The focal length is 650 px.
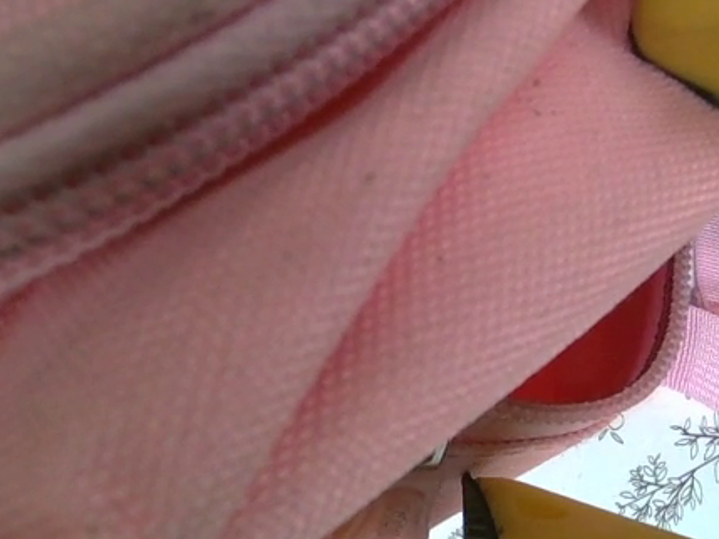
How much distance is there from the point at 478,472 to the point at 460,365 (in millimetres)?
53

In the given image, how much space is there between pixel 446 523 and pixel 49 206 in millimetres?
149

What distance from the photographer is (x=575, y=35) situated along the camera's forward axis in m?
0.056

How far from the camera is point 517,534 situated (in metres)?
0.072

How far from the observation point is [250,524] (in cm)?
4.8

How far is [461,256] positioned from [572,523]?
0.042m

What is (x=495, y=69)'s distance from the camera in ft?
0.162

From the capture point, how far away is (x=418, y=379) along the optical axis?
4.9 centimetres

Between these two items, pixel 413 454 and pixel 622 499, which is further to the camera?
pixel 622 499

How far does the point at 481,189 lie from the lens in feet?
0.169

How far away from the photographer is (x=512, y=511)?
0.254ft

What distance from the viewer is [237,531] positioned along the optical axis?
4.8 centimetres

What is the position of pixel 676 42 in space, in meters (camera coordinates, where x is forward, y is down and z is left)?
(0.052, -0.018, -0.026)

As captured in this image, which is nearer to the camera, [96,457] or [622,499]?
[96,457]

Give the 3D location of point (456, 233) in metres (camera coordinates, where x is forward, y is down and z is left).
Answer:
(0.051, -0.003, -0.008)

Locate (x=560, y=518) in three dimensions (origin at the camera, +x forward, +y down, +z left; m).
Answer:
(0.075, 0.029, -0.024)

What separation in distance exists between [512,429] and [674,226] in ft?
0.129

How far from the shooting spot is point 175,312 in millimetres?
46

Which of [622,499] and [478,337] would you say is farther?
[622,499]
